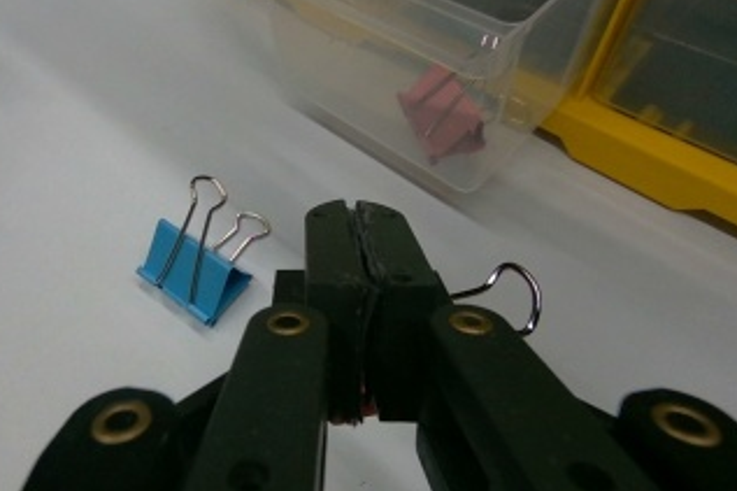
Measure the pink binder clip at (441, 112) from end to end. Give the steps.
Actual span ≈ 3.2 cm
Edge pixels: (423, 78), (463, 152)
Apparent span = √((463 − 423)² + (152 − 78)²) = 84 px
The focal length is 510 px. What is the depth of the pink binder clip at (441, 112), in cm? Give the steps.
Depth = focal length × actual span ÷ apparent span = 510 × 3.2 ÷ 84 = 19.4 cm
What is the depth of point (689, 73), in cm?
19.5
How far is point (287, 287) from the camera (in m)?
0.091
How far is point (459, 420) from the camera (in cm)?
6.3
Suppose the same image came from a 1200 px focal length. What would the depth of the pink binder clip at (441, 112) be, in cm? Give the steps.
Depth = focal length × actual span ÷ apparent span = 1200 × 3.2 ÷ 84 = 45.7 cm
